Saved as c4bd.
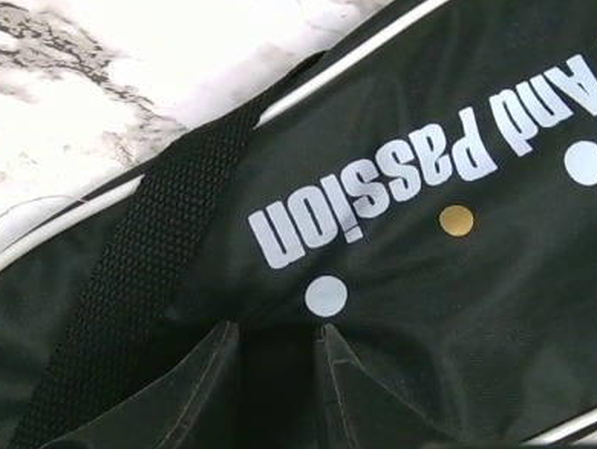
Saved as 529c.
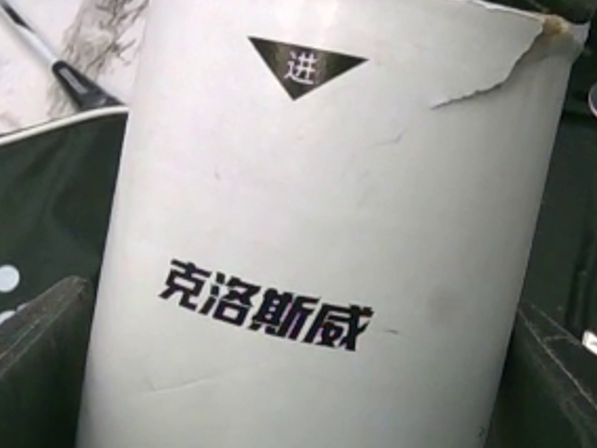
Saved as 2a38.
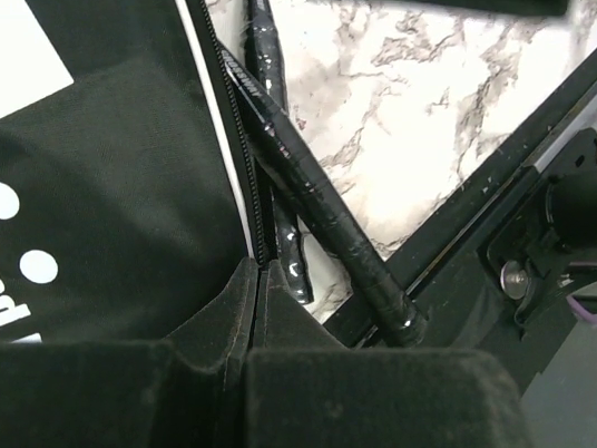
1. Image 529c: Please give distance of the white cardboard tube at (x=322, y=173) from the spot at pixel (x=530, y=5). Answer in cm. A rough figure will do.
3 centimetres.
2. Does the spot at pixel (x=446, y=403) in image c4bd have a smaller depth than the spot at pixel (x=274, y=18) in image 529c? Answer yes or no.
No.
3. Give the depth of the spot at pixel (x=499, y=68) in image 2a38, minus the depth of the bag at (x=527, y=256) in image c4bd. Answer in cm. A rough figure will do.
22 centimetres.
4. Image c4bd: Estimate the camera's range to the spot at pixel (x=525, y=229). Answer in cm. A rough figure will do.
16 centimetres.
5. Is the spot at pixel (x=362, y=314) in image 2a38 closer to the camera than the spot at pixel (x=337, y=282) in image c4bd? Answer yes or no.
No.
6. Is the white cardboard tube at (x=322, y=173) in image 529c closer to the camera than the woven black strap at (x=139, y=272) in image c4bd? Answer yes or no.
Yes.
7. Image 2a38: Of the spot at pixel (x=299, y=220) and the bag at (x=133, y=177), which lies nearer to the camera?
The bag at (x=133, y=177).
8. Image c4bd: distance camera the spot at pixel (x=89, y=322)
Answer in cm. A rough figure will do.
15 centimetres.
